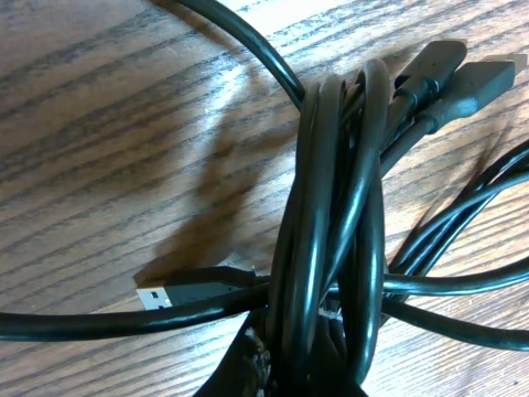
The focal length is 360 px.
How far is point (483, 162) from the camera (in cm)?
15.0
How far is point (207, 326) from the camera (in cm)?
13.6
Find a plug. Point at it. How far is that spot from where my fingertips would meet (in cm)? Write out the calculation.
Where the fingertips would meet: at (287, 325), depth ≈ 9.5 cm
Plug: at (484, 77), depth ≈ 9.6 cm
Ahead = object depth - fingertip depth = 9.6 - 9.5 = 0.1 cm
Right of the fingertips ≈ 5.3 cm
Down from the fingertips ≈ -6.7 cm
Distance = √(ahead² + right² + down²) = √(0.1² + 5.3² + (-6.7)²) = 8.5 cm
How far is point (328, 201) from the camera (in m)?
0.06
